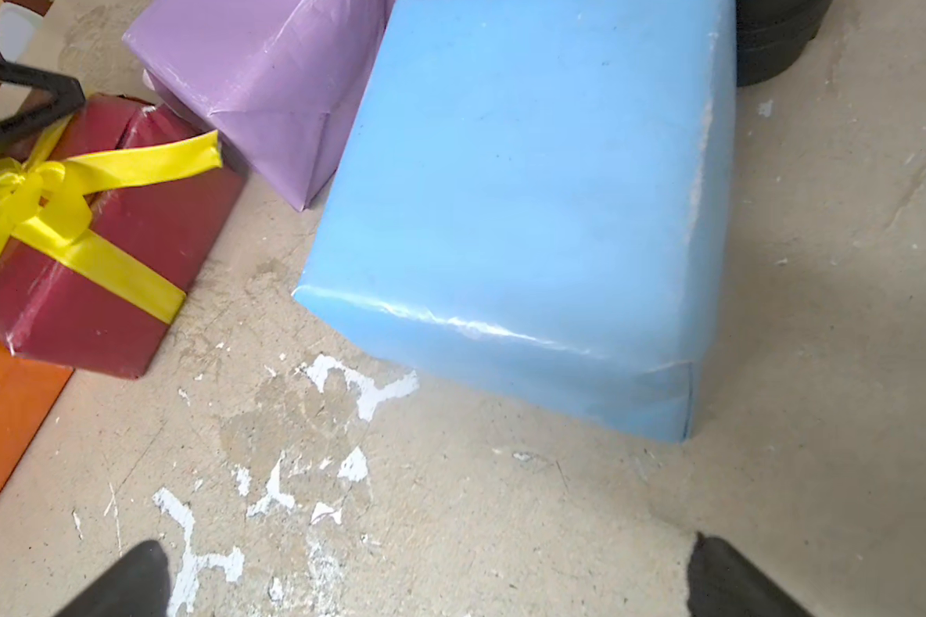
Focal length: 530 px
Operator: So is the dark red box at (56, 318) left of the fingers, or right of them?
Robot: Pretty sure it's left.
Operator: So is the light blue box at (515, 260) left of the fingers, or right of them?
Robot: Pretty sure it's right.
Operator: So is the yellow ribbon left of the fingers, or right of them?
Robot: Pretty sure it's left.
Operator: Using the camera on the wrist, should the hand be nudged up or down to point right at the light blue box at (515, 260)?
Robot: Move up in the image.
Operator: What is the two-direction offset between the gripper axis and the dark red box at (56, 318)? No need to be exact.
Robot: You'd move 190mm left and 53mm down.
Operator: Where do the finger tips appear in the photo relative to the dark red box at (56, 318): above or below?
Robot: In the photo, the finger tips are below the dark red box at (56, 318).
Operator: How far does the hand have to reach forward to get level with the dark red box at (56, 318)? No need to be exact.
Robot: Around 165mm forward.
